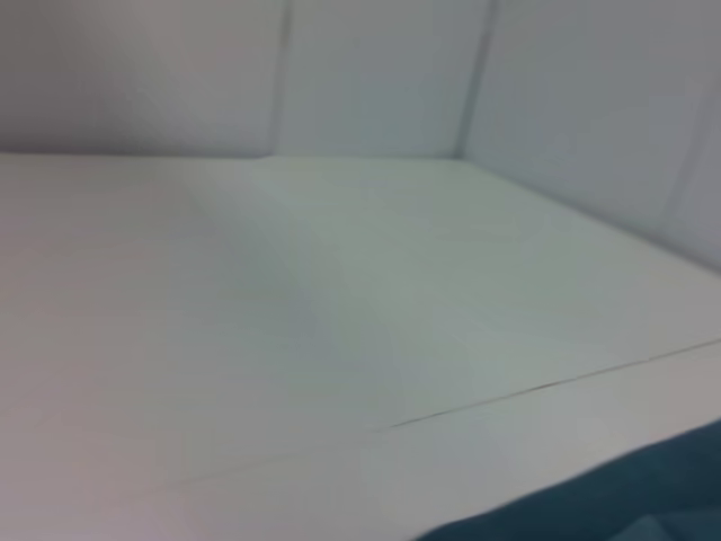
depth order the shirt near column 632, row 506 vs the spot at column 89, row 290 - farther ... the spot at column 89, row 290
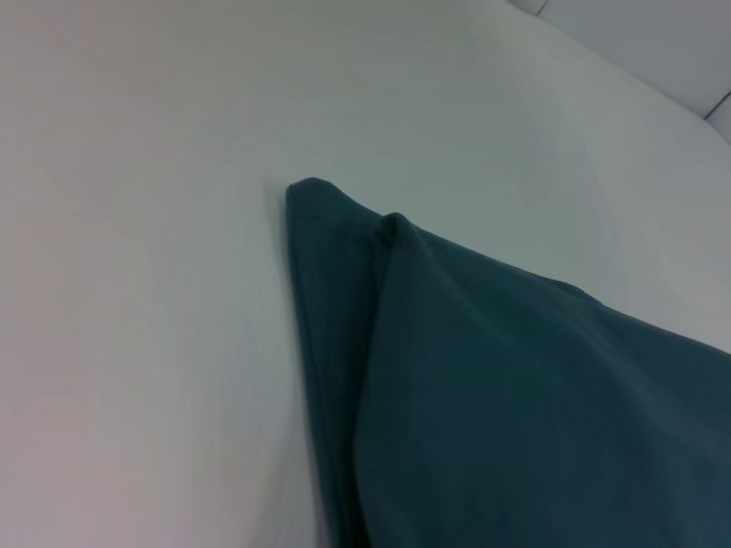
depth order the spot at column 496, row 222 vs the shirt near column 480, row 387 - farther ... the spot at column 496, row 222
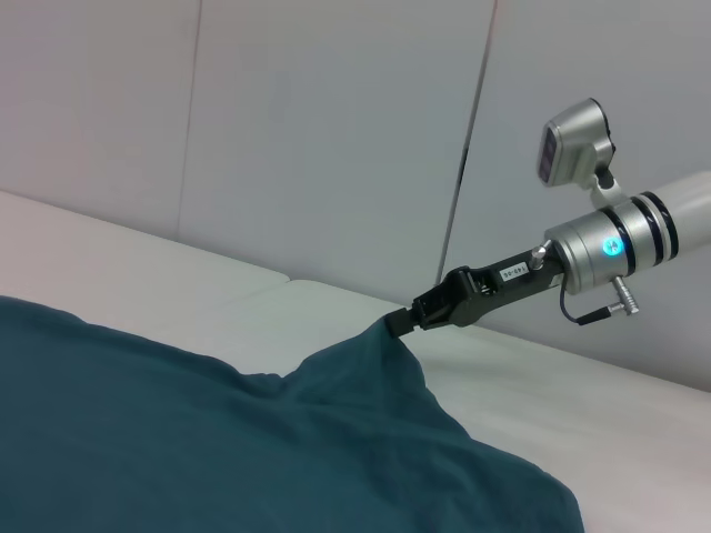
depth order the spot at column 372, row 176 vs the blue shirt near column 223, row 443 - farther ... the spot at column 372, row 176
